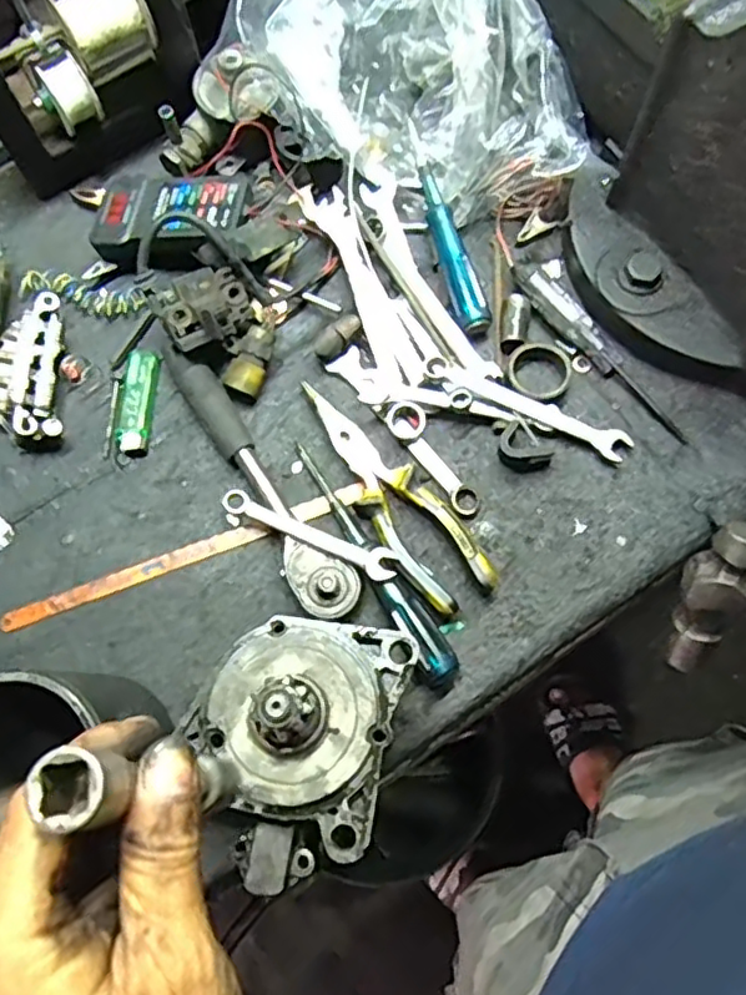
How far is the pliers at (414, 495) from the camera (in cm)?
51.2
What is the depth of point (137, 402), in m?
0.535
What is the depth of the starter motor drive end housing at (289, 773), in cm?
40.9
